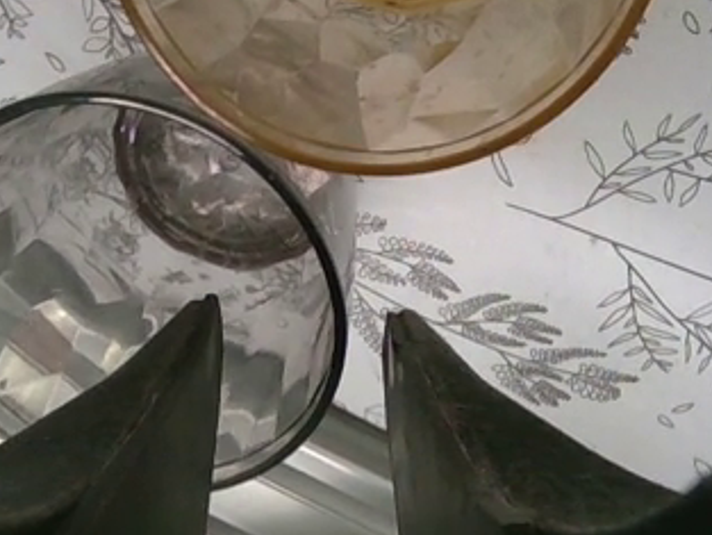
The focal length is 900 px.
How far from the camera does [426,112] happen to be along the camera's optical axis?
0.131 metres

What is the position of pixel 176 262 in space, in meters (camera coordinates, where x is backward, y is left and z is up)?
(-0.222, 0.045, 0.001)

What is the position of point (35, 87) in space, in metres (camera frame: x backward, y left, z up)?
(-0.210, 0.077, 0.043)

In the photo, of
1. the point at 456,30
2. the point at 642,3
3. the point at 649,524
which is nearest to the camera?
the point at 649,524

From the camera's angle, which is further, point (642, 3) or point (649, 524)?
point (642, 3)

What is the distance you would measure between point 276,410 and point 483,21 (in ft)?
0.291

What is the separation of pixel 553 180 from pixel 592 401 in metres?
0.061

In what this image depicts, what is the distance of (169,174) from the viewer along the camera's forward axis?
8.21 inches

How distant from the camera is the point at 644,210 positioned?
20.5 cm

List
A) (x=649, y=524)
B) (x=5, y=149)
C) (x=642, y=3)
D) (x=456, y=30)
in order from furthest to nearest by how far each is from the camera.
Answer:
1. (x=456, y=30)
2. (x=5, y=149)
3. (x=642, y=3)
4. (x=649, y=524)

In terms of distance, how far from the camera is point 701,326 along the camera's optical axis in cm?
21.6

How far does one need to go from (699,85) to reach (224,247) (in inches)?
4.44

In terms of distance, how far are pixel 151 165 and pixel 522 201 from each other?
0.285ft

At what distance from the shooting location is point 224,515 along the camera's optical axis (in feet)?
0.871

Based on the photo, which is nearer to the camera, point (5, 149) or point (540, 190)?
point (5, 149)

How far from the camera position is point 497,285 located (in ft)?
0.715

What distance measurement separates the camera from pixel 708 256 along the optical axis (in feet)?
0.681

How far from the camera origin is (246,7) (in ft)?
0.468

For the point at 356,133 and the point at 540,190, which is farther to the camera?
the point at 540,190

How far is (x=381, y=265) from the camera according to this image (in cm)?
21.9

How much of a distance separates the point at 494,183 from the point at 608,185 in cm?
2.5

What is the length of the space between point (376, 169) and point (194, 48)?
0.032 m

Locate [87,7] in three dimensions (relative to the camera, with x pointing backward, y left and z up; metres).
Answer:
(-0.199, 0.062, 0.060)
